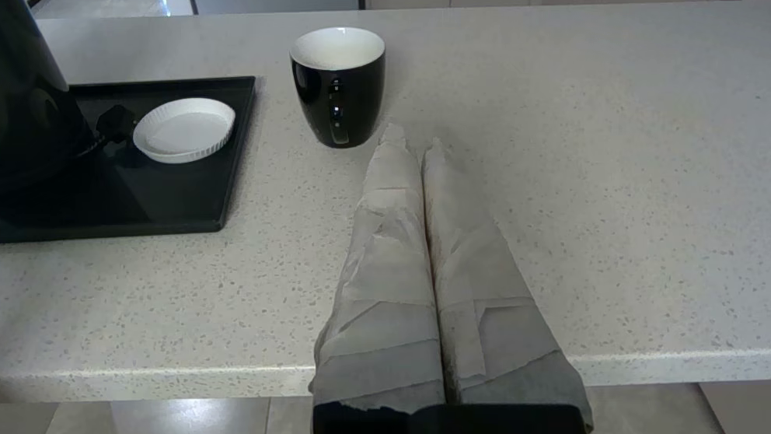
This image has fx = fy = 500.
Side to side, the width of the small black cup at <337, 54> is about 79 mm.
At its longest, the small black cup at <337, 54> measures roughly 122 mm.
